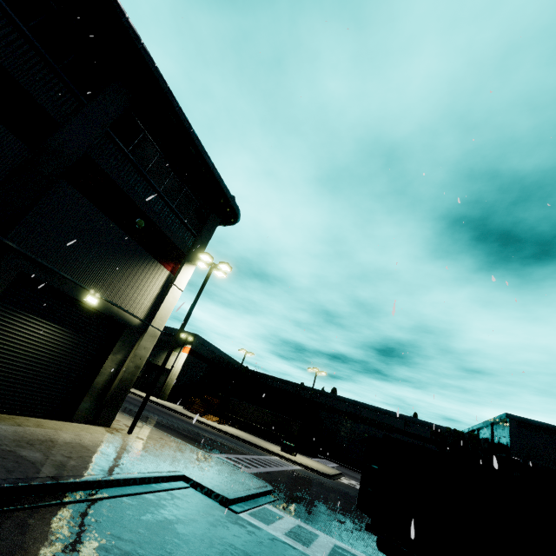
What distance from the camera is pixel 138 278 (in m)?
13.8

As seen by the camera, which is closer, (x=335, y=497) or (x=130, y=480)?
(x=130, y=480)

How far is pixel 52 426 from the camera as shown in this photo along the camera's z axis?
33.5ft

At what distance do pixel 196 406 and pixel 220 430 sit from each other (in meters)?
9.53

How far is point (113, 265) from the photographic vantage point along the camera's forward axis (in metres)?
12.6

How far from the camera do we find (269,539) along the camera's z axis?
26.7 ft

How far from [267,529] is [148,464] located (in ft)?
15.1

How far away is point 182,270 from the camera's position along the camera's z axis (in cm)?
1611

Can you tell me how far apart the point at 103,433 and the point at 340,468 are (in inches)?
1610

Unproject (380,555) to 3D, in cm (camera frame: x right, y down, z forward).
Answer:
(381, 1028, 1030)

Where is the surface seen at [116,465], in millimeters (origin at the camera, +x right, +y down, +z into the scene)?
(-5041, 5856, 8695)

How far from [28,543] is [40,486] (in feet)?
5.43

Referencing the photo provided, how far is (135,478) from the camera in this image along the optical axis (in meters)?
8.22

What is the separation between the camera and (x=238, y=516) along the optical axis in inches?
355

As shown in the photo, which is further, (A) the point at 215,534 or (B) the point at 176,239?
(B) the point at 176,239

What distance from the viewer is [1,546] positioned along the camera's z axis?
433cm

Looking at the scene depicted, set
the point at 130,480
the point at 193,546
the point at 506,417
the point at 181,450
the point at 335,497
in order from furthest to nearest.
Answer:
the point at 506,417 → the point at 335,497 → the point at 181,450 → the point at 130,480 → the point at 193,546

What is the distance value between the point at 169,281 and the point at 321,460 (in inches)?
1673

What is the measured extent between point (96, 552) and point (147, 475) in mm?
3996

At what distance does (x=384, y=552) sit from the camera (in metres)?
6.88

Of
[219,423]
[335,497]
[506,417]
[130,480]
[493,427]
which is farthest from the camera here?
[493,427]

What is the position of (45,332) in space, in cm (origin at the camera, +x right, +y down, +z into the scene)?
(-902, 211, 1079)

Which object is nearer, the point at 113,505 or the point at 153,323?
the point at 113,505
